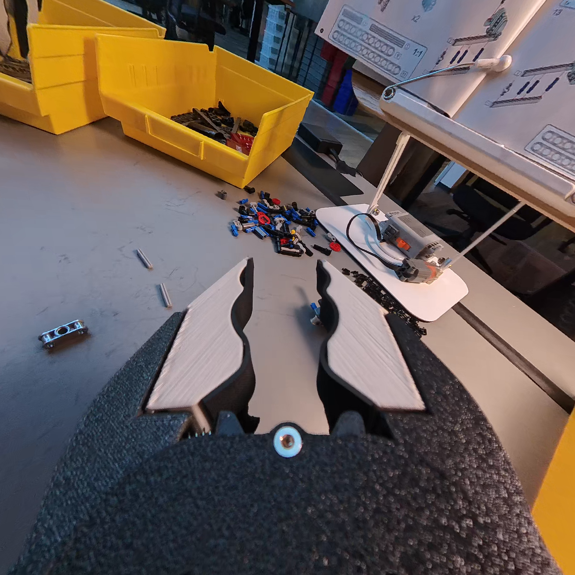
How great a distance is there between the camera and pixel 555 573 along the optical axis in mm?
40

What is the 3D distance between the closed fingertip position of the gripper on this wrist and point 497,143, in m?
0.228

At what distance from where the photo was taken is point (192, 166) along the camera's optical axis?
0.351 meters

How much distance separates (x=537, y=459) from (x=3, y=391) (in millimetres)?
399

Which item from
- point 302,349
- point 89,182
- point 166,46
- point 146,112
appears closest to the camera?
point 302,349

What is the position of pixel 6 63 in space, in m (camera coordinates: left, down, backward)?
(0.395, -0.315, -0.339)

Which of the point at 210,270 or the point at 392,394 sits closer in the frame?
the point at 392,394

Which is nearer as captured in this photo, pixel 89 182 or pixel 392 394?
pixel 392 394

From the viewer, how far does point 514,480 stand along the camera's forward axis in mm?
50

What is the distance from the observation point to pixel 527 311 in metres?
0.386

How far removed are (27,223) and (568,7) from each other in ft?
1.542

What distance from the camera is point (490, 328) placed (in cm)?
32.4

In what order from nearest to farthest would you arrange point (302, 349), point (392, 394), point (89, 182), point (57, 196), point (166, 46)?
point (392, 394) < point (302, 349) < point (57, 196) < point (89, 182) < point (166, 46)

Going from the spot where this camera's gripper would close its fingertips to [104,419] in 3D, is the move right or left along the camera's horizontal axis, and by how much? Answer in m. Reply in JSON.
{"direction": "left", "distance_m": 0.045}

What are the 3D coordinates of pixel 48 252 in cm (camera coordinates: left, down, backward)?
(19.4, -2.8, -19.6)

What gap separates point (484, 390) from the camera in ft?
0.810

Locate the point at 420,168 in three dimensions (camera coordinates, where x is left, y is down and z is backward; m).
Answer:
(-1.215, -1.089, -2.213)

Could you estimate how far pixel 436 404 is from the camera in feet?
0.208

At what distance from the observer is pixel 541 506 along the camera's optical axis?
7.12 inches

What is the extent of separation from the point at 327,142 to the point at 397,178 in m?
2.203

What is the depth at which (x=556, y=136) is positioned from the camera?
0.646 feet

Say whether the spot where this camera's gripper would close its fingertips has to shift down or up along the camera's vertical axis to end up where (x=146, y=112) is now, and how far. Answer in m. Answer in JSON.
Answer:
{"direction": "up", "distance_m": 0.203}

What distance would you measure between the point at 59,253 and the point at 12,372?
0.101 meters

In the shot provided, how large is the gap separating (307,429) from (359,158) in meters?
3.386

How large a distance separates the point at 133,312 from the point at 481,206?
6.719ft

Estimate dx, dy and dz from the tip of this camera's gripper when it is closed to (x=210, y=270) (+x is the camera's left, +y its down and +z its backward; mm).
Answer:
(75, -2, -85)

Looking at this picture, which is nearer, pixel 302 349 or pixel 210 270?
pixel 302 349
